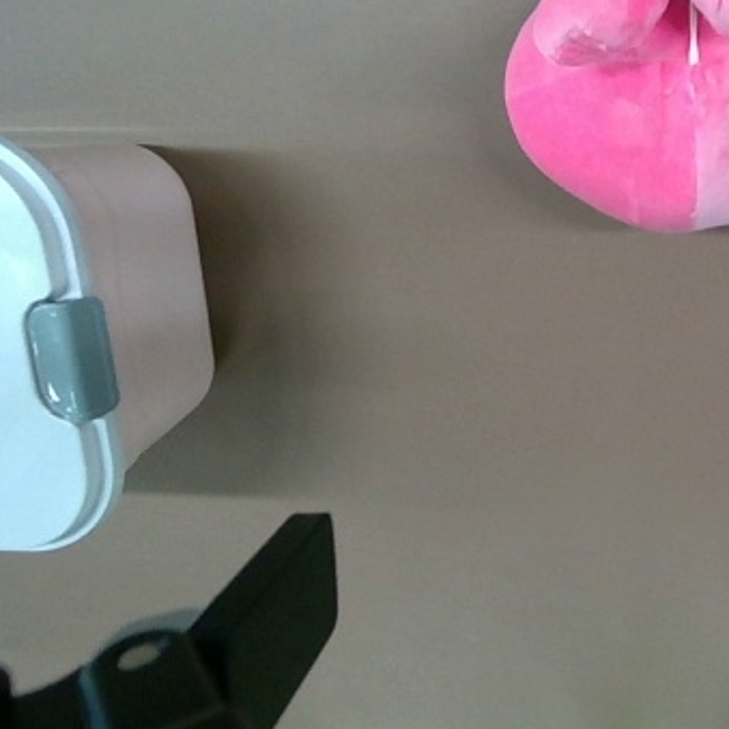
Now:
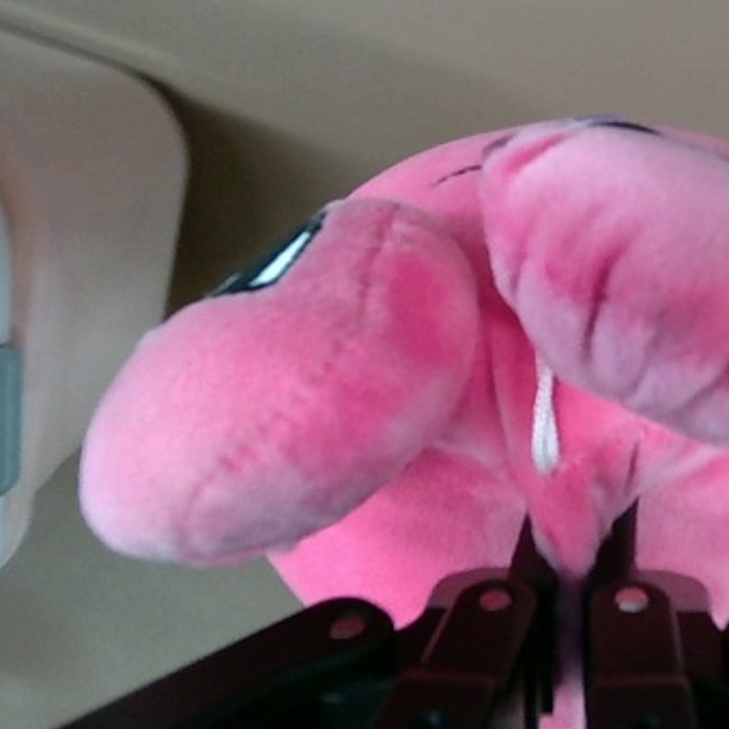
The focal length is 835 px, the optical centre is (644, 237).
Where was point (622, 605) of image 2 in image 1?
on the gripper
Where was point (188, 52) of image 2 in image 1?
[169, 119]
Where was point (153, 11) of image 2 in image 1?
[138, 97]
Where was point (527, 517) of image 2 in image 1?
moved
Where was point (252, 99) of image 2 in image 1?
[223, 138]
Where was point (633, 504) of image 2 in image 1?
moved
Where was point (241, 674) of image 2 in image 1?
on the gripper
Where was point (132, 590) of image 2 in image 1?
hidden
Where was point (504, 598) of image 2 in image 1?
on the gripper
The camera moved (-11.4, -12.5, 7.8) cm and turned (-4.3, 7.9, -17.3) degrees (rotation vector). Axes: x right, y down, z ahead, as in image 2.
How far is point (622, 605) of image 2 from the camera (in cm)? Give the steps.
Same point in image 1: it moves with the camera, so can't triangulate
Depth ≈ 11.6 cm
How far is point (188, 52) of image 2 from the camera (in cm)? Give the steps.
Same point in image 1: (169, 119)
Lens distortion: small
Corrected for the turn = (169, 119) rotated by (4.3, -7.9, 17.3) degrees = (68, -130)
Disparity in y = -130 - 52 = -182 px
Pixels from centre = -130 - 237 = -367 px
Depth = (focal length × move down - pixels from centre × move ahead) / disparity = (835 × (-12.5) - (-367) × 7.8) / (-182) = (-10437.5 - (-2862.6)) / (-182) = -7574.9 / (-182) = 41.6 cm
